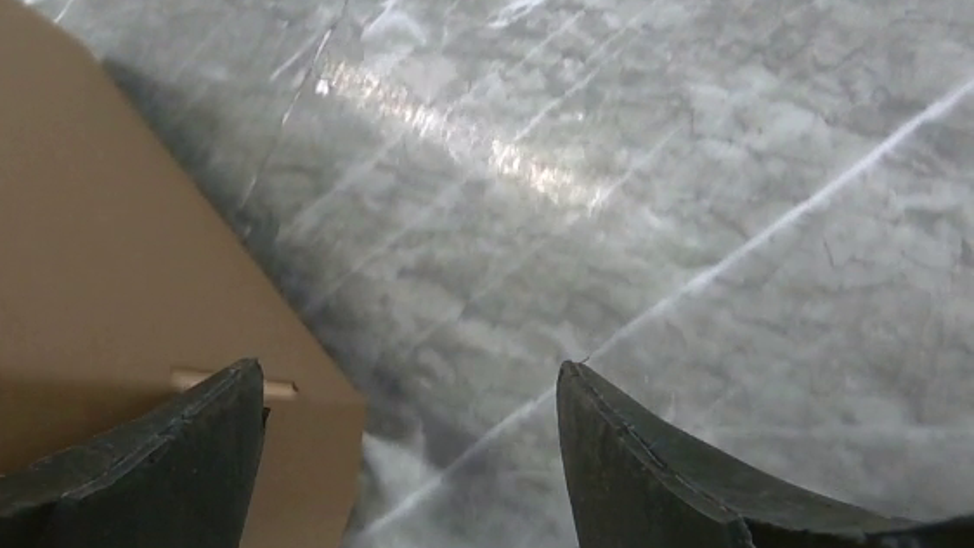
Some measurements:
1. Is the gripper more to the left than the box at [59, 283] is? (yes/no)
No
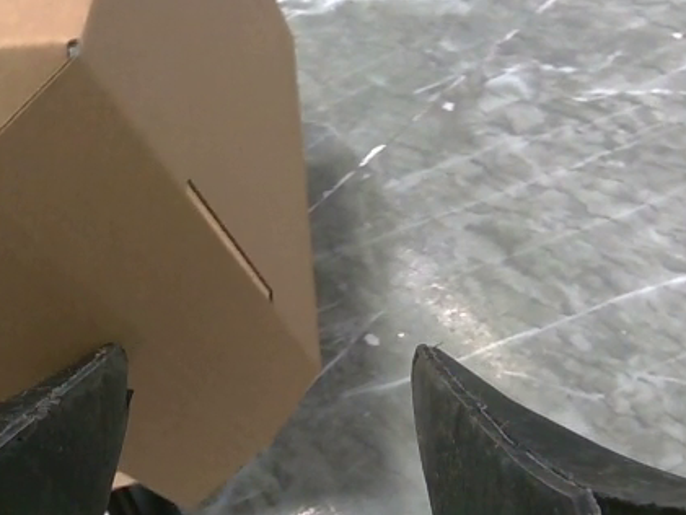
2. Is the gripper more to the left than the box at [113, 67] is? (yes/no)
No
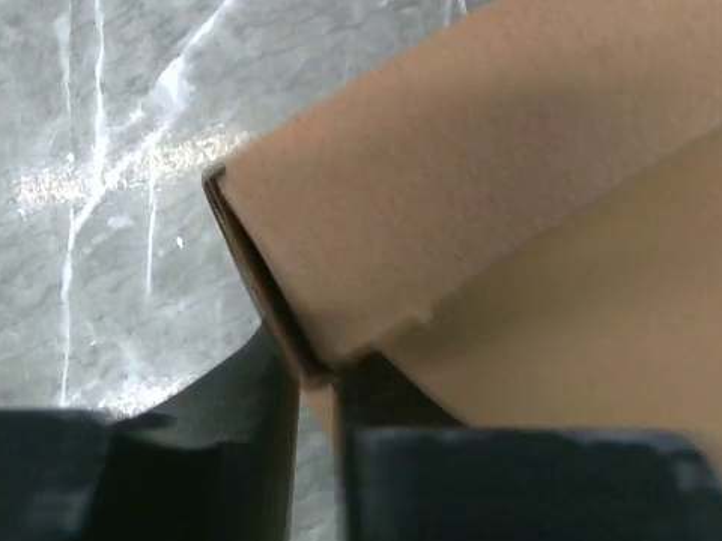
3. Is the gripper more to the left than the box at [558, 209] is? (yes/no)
Yes
